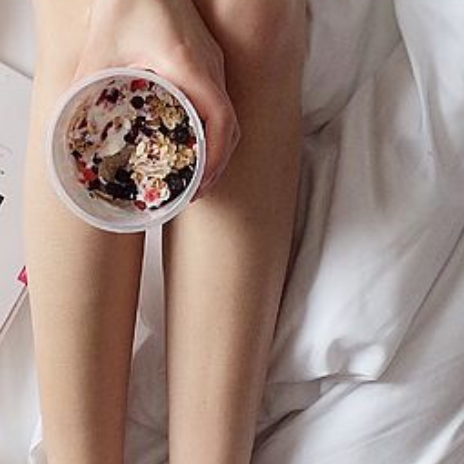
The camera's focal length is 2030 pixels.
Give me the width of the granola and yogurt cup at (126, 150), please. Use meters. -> 0.096 m
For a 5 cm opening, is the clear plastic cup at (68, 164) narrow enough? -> No
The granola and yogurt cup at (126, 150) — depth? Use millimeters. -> 1263 mm
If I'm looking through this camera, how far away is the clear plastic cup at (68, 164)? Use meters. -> 1.258 m
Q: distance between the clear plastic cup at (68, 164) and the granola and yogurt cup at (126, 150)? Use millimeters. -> 37 mm
